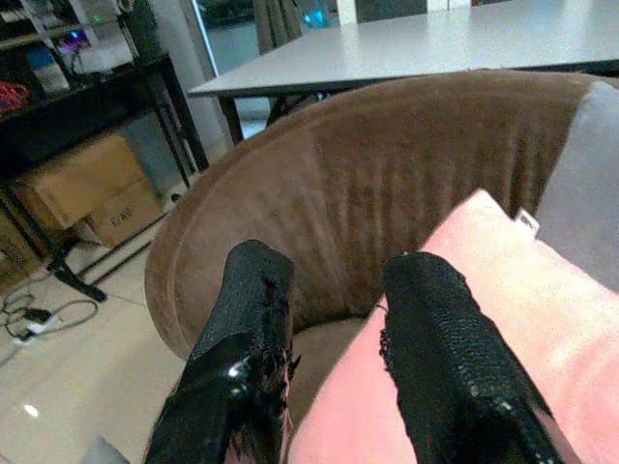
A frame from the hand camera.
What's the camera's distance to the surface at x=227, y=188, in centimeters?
Roughly 60.7 centimeters.

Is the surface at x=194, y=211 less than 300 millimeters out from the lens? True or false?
False

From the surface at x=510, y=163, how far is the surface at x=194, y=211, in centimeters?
approx 44.4 centimeters

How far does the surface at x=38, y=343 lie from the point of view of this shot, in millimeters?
Somewhere near 1366 millimeters.

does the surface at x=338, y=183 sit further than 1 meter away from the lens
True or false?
False

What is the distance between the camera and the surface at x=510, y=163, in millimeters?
Roughly 504 millimeters.

